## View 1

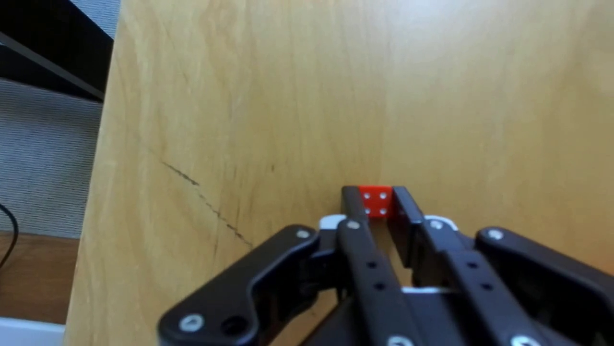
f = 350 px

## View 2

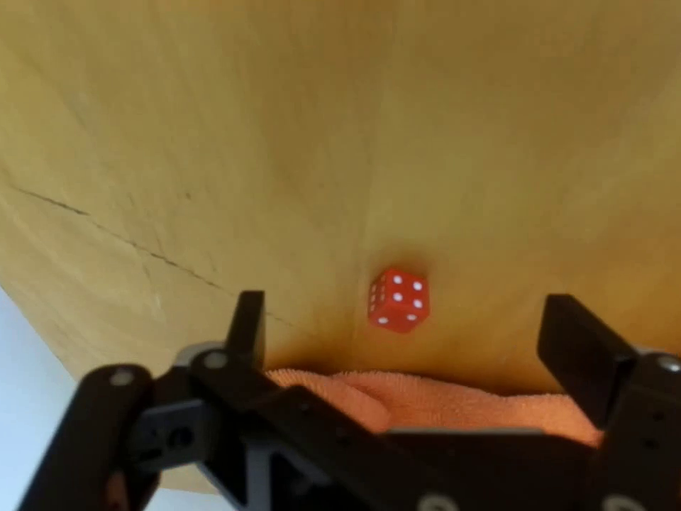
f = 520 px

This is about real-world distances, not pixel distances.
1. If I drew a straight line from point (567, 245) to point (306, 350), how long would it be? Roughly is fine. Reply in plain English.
Around 11 cm.
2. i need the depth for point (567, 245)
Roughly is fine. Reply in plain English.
Approximately 16 cm.
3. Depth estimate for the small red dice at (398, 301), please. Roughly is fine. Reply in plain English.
Estimated at 17 cm.
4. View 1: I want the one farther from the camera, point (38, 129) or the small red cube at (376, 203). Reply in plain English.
The farther one is point (38, 129).
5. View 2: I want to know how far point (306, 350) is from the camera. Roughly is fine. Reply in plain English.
Around 23 cm.
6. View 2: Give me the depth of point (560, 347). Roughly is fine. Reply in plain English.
The depth is 15 cm.
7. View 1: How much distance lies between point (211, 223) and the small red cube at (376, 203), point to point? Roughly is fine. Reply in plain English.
I'd say 8 cm.
